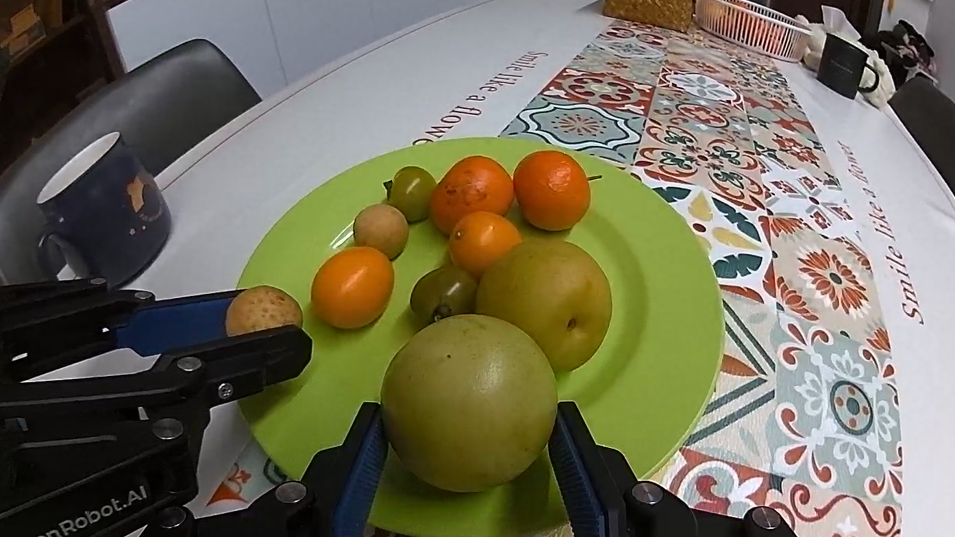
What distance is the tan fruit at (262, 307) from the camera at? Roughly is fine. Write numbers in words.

Thirteen centimetres

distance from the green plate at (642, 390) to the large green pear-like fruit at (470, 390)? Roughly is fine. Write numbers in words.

Eight centimetres

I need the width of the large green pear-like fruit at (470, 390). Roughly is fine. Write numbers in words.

Five centimetres

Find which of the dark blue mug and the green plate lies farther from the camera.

The dark blue mug

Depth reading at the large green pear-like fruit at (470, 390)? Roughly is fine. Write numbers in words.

Nine centimetres

